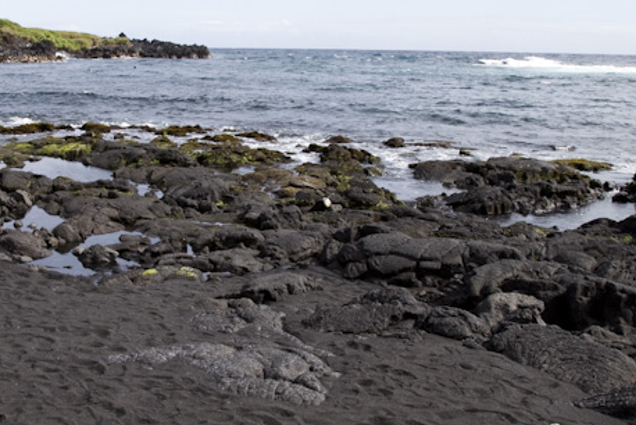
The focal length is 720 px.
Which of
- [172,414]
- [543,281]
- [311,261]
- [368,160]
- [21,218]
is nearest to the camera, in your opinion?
[172,414]

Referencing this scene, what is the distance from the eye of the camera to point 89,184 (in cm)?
1938

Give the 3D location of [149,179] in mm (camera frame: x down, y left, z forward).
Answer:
(-965, 5027, 20874)

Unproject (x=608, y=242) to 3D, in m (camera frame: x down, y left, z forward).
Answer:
(0.58, -5.50, 15.18)

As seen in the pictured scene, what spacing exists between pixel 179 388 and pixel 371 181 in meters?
15.2

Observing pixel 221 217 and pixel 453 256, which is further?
pixel 221 217

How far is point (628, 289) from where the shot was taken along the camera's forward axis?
10978 millimetres

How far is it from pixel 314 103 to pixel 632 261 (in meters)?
34.5

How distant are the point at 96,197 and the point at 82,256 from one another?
471 cm

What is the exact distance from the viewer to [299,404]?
24.5 feet

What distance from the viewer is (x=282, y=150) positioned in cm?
2790

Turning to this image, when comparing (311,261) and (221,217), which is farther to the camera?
(221,217)

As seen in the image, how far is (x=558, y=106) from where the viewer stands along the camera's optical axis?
1860 inches

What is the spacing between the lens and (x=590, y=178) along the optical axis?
23667 millimetres

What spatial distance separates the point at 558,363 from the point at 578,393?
701mm

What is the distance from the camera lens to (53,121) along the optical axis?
3455 centimetres

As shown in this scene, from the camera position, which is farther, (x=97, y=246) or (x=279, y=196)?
(x=279, y=196)

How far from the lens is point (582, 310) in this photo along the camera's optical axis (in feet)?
35.9

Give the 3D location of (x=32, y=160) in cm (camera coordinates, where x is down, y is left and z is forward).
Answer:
(-184, 1009, 2423)

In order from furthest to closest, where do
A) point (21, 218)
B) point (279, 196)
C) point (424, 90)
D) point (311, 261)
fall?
point (424, 90)
point (279, 196)
point (21, 218)
point (311, 261)

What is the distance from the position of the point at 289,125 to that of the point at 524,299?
84.5 ft

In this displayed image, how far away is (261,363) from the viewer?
828cm

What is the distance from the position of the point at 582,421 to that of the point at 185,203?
11.6 meters
